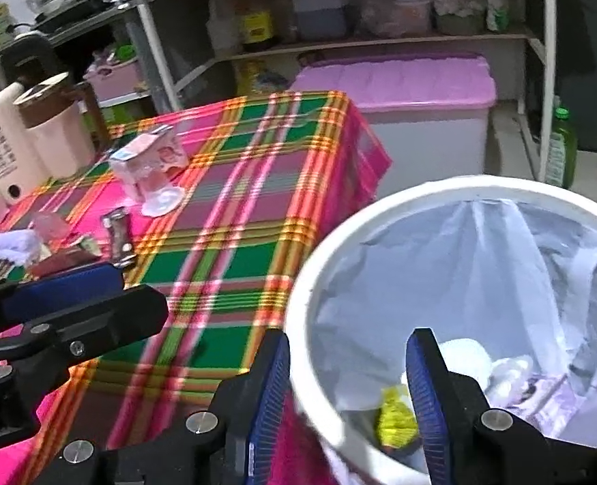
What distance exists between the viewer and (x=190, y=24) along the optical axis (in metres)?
1.168

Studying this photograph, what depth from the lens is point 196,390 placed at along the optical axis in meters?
0.230

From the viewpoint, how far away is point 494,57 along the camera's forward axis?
1.134m

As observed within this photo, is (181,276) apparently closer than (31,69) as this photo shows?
Yes

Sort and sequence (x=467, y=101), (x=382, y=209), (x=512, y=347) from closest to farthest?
(x=382, y=209)
(x=512, y=347)
(x=467, y=101)

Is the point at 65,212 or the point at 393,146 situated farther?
the point at 393,146

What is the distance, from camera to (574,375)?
0.282m

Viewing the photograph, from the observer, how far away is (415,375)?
0.349ft

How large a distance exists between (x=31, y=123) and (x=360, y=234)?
18.11 inches

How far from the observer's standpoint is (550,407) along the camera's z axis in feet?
0.787

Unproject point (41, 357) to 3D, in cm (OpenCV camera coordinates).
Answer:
(-7.6, 3.3, 10.3)

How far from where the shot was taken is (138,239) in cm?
36.4

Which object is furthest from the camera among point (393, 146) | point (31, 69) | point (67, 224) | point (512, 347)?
point (393, 146)

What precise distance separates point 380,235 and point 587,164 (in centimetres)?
112.7

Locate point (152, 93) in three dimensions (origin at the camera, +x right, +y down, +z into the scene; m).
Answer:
(-0.419, -0.414, 1.087)

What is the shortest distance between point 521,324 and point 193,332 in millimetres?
267

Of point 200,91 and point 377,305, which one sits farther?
point 200,91

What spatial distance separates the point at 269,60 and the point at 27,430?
4.607 ft

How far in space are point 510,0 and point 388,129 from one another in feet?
1.991

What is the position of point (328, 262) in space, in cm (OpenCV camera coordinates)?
(2.0, 1.3, 27.6)

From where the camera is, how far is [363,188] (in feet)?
1.595

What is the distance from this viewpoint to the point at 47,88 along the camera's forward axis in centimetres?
44.9

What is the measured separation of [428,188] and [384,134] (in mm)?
667
